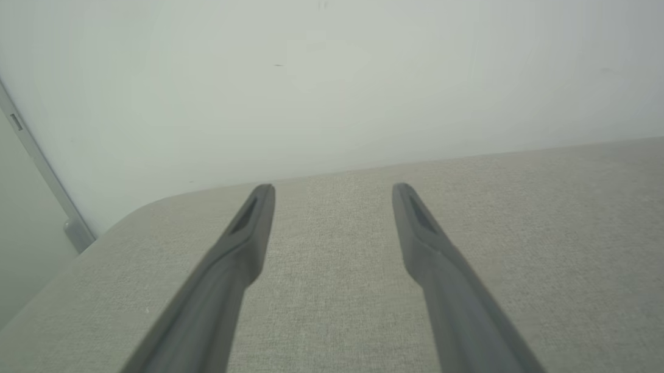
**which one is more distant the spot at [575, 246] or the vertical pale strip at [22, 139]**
the vertical pale strip at [22, 139]

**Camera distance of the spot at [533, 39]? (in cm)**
~52.8 centimeters

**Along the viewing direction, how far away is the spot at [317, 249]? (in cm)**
~31.9 centimeters

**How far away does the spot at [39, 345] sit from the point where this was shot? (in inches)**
~11.2 inches

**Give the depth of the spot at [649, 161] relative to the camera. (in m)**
~0.352 meters

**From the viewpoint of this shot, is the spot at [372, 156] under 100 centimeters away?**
yes

